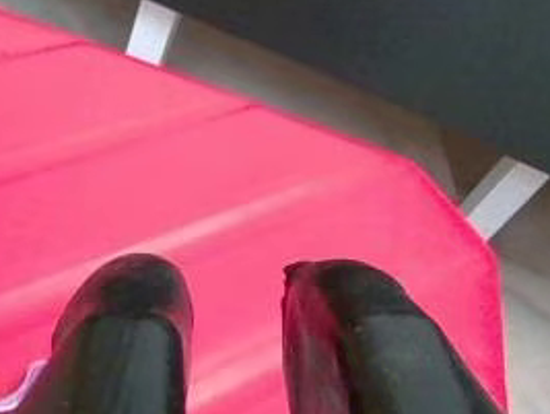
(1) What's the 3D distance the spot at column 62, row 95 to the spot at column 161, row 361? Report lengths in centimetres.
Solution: 24.1 cm
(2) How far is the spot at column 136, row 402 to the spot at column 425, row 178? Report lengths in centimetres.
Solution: 28.4 cm
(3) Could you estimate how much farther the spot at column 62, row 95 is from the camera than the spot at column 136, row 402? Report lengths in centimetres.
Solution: 23.1 cm
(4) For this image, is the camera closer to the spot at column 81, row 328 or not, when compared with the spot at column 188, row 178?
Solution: yep
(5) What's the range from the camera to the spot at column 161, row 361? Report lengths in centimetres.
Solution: 6.8 cm
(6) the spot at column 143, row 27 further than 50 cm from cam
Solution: yep
